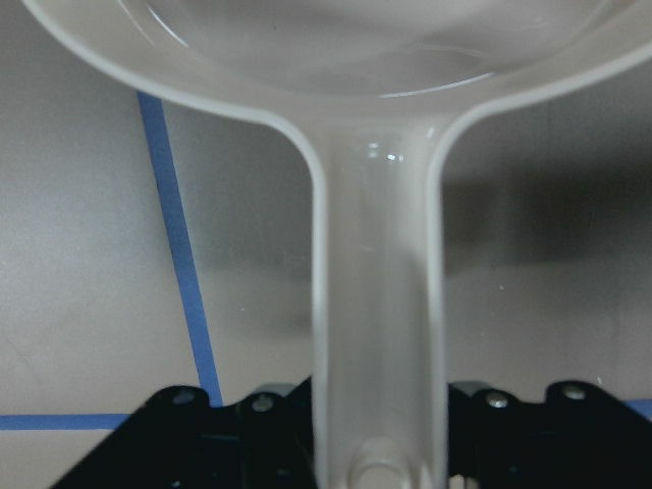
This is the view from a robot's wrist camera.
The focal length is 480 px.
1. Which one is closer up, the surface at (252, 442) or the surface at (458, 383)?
The surface at (252, 442)
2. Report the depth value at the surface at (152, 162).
0.203 m
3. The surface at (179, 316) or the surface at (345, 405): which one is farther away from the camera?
The surface at (179, 316)
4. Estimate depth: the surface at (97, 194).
0.210 m
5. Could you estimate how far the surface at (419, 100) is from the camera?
0.179 m
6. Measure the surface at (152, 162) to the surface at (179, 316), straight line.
0.072 m
